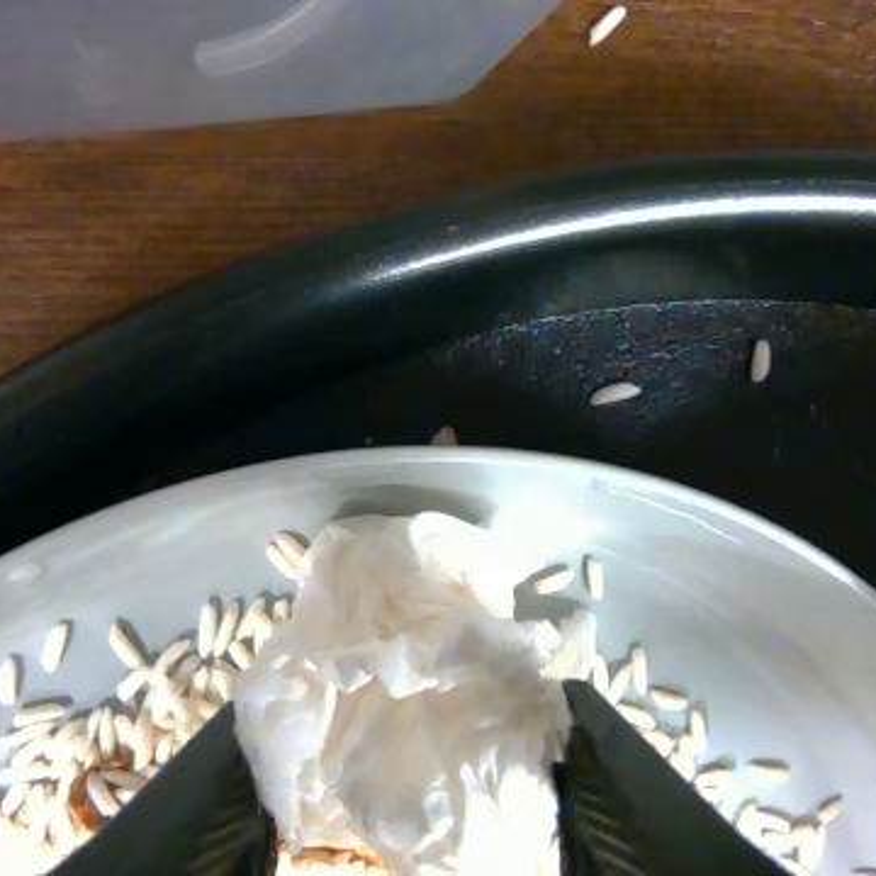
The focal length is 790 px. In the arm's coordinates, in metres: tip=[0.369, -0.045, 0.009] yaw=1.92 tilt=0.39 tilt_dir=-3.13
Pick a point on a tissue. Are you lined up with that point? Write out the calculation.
Tissue: at (383, 607)
Going straight down, the gripper lands at: (416, 720)
Gap right in the image ~ -0.005 m
Gap up in the image ~ 0.016 m
Image right, in the arm's axes = (cos(yaw), sin(yaw)) = (cos(1.92), sin(1.92)) = (-0.342, 0.940)
Image up, in the arm's axes = (-sin(yaw), cos(yaw)) = (-0.940, -0.342)
Move = gap right * image right + gap up * image up = -0.005 * (-0.342, 0.940) + 0.016 * (-0.940, -0.342) = (-0.013, -0.010) m
Goal = tip + move = (0.369, -0.045) + (-0.013, -0.010) = (0.356, -0.055) m
Length of the move = sqrt((-0.013)**2 + (-0.010)**2) = 0.016 m
Lined up (within 0.02 m)? 0.016 < 0.02, so yes
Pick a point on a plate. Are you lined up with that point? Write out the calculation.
Plate: at (787, 646)
Going straight down, the gripper lands at: (416, 720)
Gap right in the image ~ 0.053 m
Gap up in the image ~ 0.004 m
Image right, in the arm's axes = (cos(yaw), sin(yaw)) = (cos(1.92), sin(1.92)) = (-0.342, 0.940)
Image up, in the arm's axes = (-sin(yaw), cos(yaw)) = (-0.940, -0.342)
Move = gap right * image right + gap up * image up = 0.053 * (-0.342, 0.940) + 0.004 * (-0.940, -0.342) = (-0.022, 0.048) m
Goal = tip + move = (0.369, -0.045) + (-0.022, 0.048) = (0.347, 0.003) m
Length of the move = sqrt((-0.022)**2 + 0.048**2) = 0.053 m
Lined up (within 0.02 m)? 0.053 >= 0.02, so no
